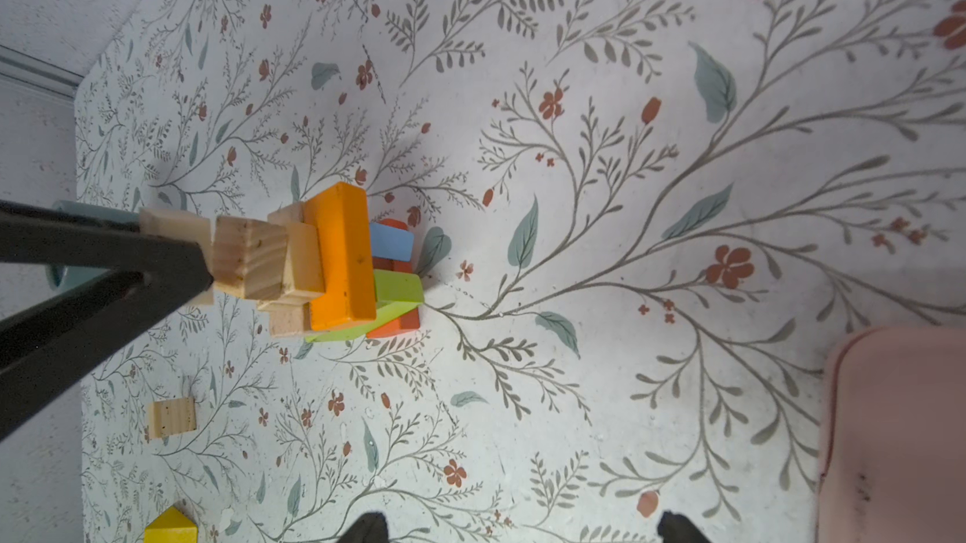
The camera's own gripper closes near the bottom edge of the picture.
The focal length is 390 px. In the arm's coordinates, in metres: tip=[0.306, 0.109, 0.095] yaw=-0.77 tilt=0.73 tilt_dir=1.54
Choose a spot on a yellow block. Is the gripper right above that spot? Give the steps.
Yellow block: pixel (171, 533)
Going straight down, the gripper lands at: (621, 449)
Error right in the image ~ -0.413 m
Error up in the image ~ -0.121 m
Image right, in the arm's axes = (cos(yaw), sin(yaw)) = (cos(-0.77), sin(-0.77)) = (0.718, -0.696)
Image up, in the arm's axes = (-sin(yaw), cos(yaw)) = (0.696, 0.718)
Move = error right * image right + error up * image up = -0.413 * (0.718, -0.696) + (-0.121) * (0.696, 0.718) = (-0.381, 0.201) m
Target = tip + move = (0.306, 0.109) + (-0.381, 0.201) = (-0.075, 0.310) m
Distance to move = sqrt((-0.381)**2 + 0.201**2) = 0.431 m
Lined up (within 0.02 m)? 0.431 >= 0.02, so no
